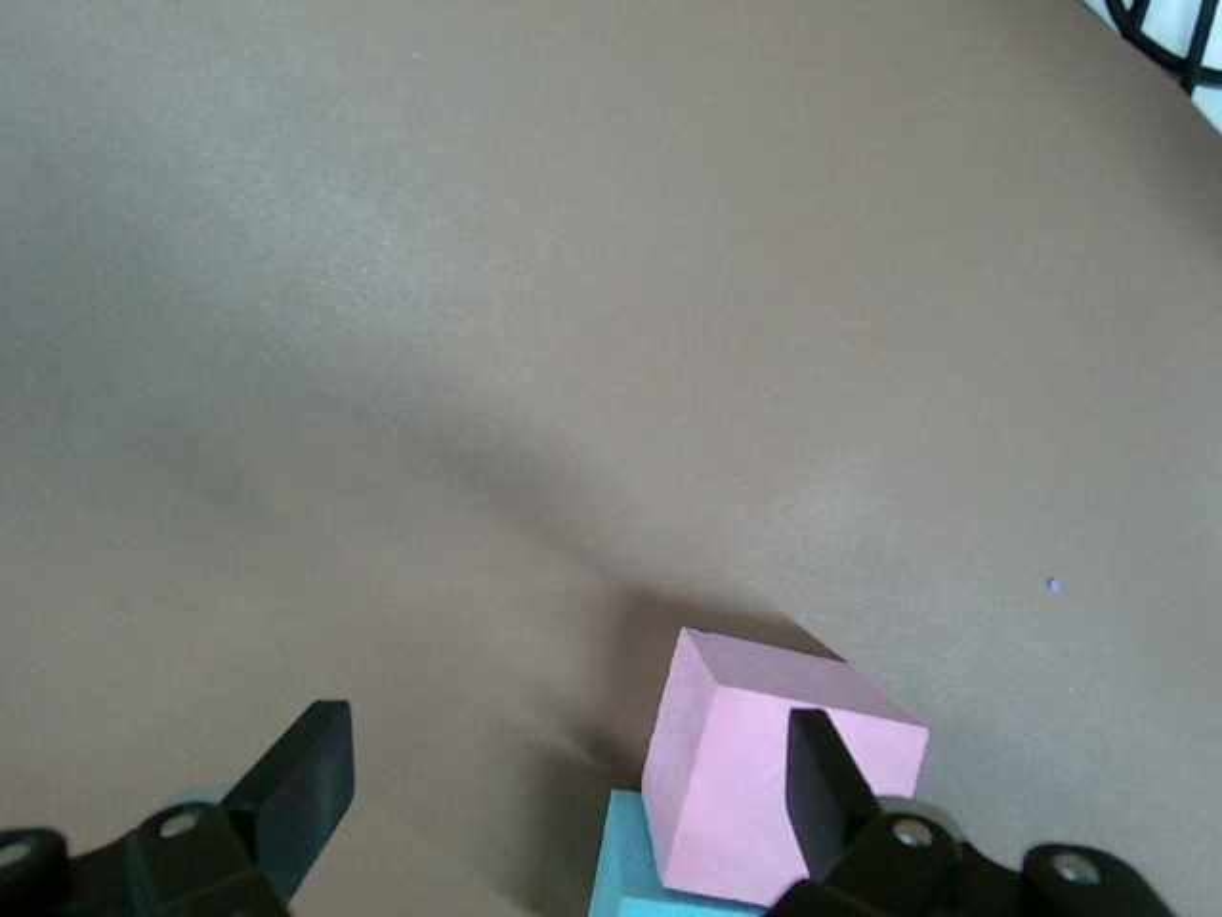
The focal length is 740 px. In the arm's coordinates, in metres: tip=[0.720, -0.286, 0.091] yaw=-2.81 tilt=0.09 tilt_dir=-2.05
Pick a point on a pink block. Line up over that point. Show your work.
Pink block: pixel (715, 765)
Where the gripper would land: (571, 636)
Gap right in the picture ~ 0.039 m
Gap up in the picture ~ -0.021 m
Picture right, in the arm's axes = (cos(yaw), sin(yaw)) = (cos(-2.81), sin(-2.81)) = (-0.946, -0.326)
Picture up, in the arm's axes = (-sin(yaw), cos(yaw)) = (0.326, -0.946)
Move = gap right * picture right + gap up * picture up = 0.039 * (-0.946, -0.326) + (-0.021) * (0.326, -0.946) = (-0.044, 0.007) m
Target = tip + move = (0.720, -0.286) + (-0.044, 0.007) = (0.676, -0.279) m
Distance to move = sqrt((-0.044)**2 + 0.007**2) = 0.045 m
Lined up before moving (within 0.02 m)? 0.045 >= 0.02, so no
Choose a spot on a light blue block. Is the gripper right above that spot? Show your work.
Light blue block: pixel (631, 889)
Where the gripper would land: (571, 636)
Gap right in the picture ~ 0.015 m
Gap up in the picture ~ -0.057 m
Picture right, in the arm's axes = (cos(yaw), sin(yaw)) = (cos(-2.81), sin(-2.81)) = (-0.946, -0.326)
Picture up, in the arm's axes = (-sin(yaw), cos(yaw)) = (0.326, -0.946)
Move = gap right * picture right + gap up * picture up = 0.015 * (-0.946, -0.326) + (-0.057) * (0.326, -0.946) = (-0.033, 0.049) m
Target = tip + move = (0.720, -0.286) + (-0.033, 0.049) = (0.687, -0.237) m
Distance to move = sqrt((-0.033)**2 + 0.049**2) = 0.059 m
Lined up (within 0.02 m)? 0.059 >= 0.02, so no
